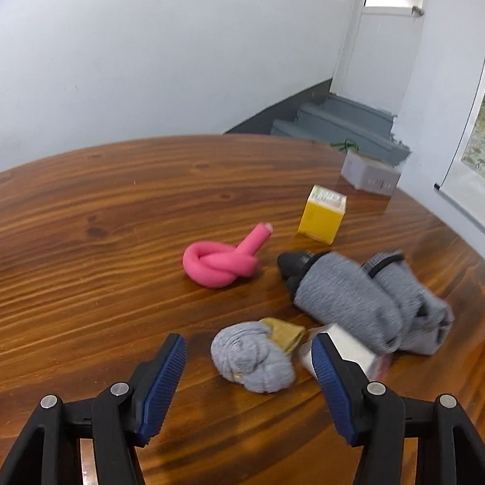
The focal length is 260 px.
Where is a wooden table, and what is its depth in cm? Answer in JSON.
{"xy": [76, 237], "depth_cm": 23.1}
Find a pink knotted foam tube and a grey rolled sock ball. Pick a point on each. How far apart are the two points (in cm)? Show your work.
Pink knotted foam tube: pixel (221, 265), depth ≈ 20.7 cm
Grey rolled sock ball: pixel (253, 361), depth ≈ 14.0 cm
Offset across the image ≈ 6.1 cm
Depth offset = 20.7 - 14.0 = 6.7 cm
Distance = √(offset across the image² + depth offset²) = √(6.1² + 6.7²) = 9.1 cm
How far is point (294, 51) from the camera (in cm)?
133.8
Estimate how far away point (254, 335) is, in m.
0.147
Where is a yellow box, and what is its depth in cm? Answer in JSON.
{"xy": [322, 219], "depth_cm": 27.7}
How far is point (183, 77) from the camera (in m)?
1.246
